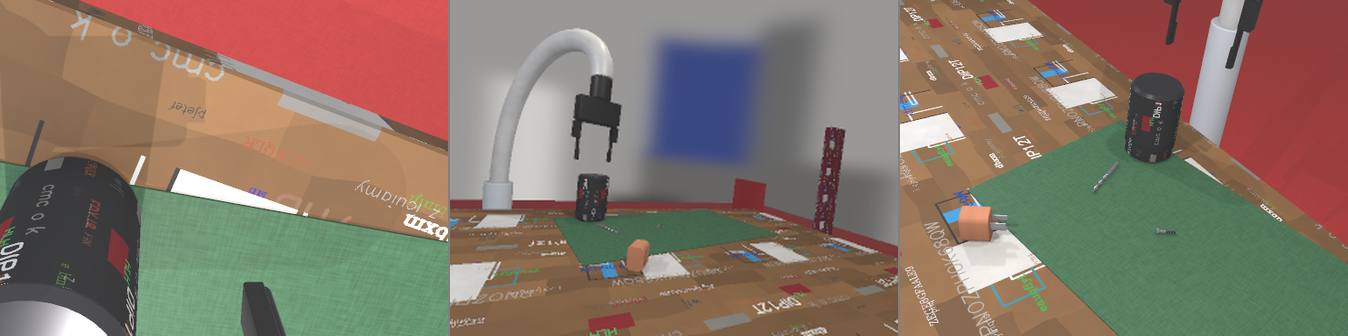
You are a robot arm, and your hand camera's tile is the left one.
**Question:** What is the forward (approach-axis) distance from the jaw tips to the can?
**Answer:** 0.050 m.

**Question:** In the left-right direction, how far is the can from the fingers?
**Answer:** Left 0.015 m.

